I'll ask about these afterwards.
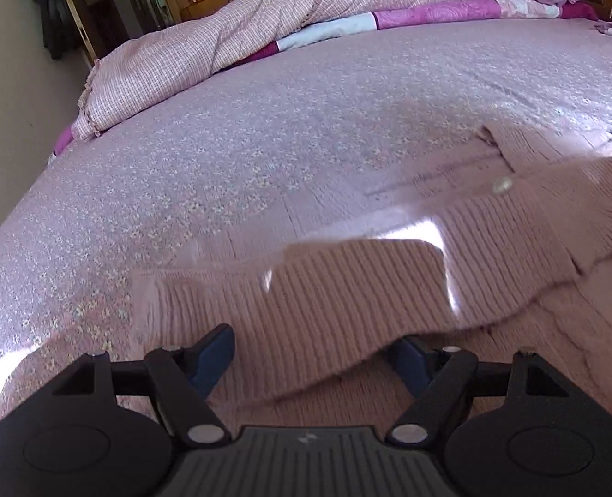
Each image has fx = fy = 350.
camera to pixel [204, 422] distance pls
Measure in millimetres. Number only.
63

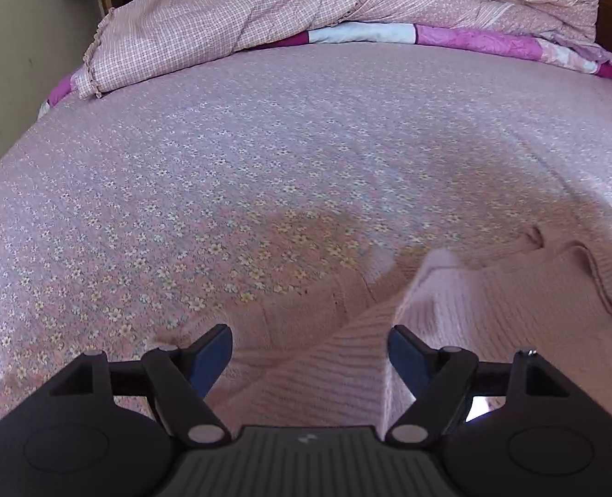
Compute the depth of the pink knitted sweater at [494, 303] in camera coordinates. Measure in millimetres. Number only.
232

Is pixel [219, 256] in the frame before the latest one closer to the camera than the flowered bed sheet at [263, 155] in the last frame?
yep

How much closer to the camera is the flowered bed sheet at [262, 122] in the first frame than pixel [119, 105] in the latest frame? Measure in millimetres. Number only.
116

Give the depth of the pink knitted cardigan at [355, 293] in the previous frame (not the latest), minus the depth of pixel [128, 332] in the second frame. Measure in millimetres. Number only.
-86

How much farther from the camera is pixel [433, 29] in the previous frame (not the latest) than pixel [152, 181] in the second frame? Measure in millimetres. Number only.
330

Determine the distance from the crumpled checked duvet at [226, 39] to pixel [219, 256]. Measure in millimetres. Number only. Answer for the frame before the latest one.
759

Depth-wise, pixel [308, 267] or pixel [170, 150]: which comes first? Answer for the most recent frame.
pixel [308, 267]

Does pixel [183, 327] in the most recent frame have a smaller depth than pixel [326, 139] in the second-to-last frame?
yep

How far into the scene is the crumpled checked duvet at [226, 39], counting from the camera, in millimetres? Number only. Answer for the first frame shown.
763

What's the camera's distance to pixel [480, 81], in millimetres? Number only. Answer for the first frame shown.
409

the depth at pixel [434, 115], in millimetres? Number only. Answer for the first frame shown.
357

